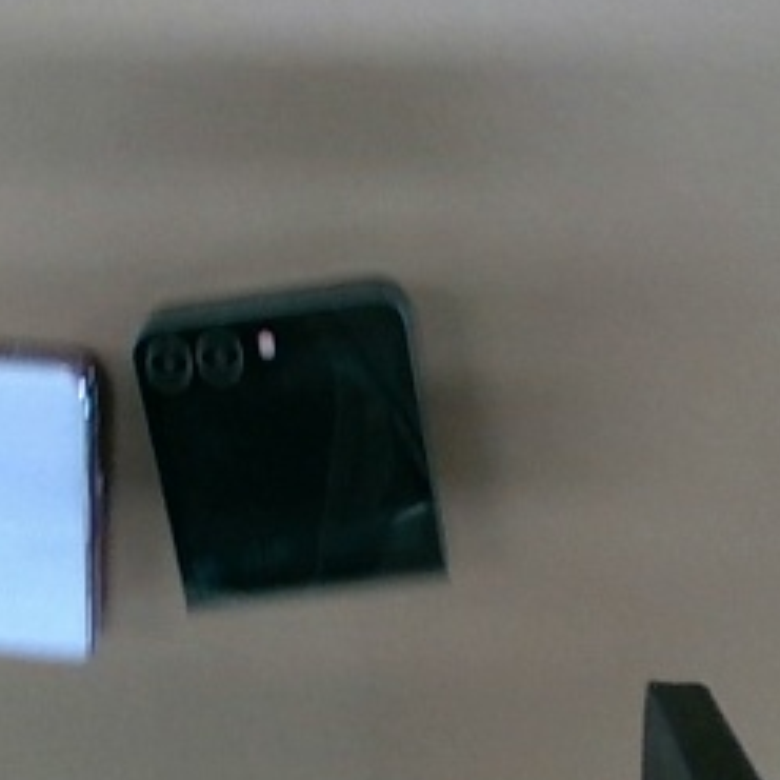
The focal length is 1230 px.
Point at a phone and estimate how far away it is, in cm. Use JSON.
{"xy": [282, 393], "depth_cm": 31.6}
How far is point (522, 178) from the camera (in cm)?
31.2
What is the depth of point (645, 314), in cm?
32.1
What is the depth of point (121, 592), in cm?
35.1
